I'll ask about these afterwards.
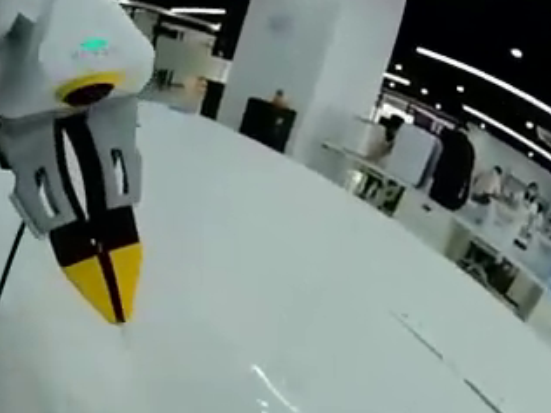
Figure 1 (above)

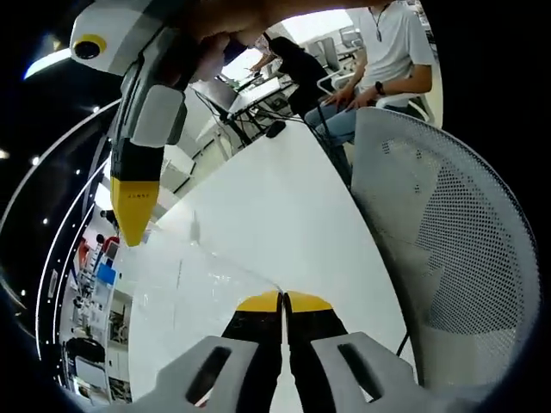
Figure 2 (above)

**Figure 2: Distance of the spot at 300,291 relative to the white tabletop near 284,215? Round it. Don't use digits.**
Eighteen centimetres.

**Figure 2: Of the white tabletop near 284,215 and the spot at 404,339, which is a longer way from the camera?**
The white tabletop near 284,215.

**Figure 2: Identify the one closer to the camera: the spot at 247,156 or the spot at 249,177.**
The spot at 249,177.

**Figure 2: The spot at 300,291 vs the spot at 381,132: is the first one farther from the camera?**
Yes.

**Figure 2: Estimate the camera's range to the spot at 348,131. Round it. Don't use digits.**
Seventy-eight centimetres.

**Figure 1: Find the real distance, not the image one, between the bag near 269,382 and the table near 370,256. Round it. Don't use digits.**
Fifty-one centimetres.

